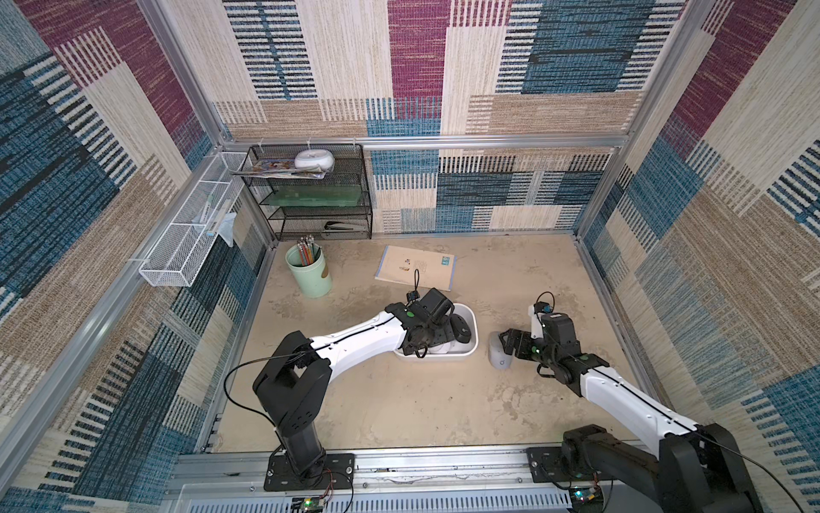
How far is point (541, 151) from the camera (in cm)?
101.3
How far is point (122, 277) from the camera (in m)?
0.617
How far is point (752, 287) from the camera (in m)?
0.634
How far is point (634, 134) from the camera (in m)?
0.934
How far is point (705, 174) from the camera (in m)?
0.725
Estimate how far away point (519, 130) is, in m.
0.959
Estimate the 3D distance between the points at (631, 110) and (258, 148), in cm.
106.6
